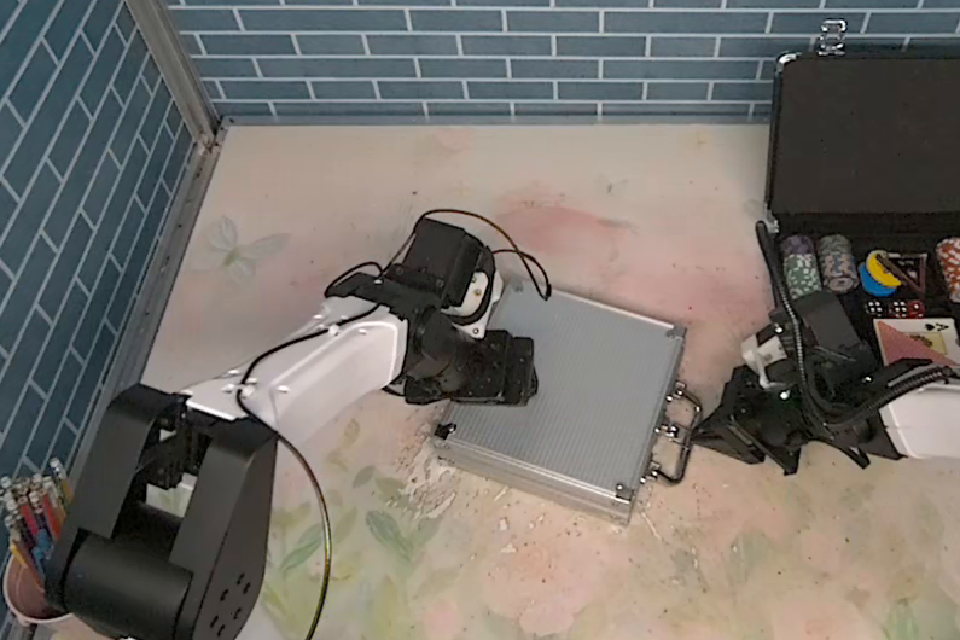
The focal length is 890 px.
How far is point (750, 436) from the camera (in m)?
0.83
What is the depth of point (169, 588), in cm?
45.3
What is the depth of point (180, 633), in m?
0.45
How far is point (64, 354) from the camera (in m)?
0.95
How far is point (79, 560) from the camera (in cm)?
46.3
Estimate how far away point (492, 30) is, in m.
1.15
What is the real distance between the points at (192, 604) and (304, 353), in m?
0.16
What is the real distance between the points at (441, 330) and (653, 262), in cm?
42.0
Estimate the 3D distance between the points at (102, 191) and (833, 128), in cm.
84.8
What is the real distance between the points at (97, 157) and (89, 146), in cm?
2.8
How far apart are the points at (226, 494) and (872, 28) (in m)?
0.96
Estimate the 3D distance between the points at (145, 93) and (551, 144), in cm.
52.6
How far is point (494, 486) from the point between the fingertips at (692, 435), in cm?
21.0
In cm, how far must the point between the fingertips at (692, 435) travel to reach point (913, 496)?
23.1
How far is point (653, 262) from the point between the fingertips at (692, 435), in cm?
23.5
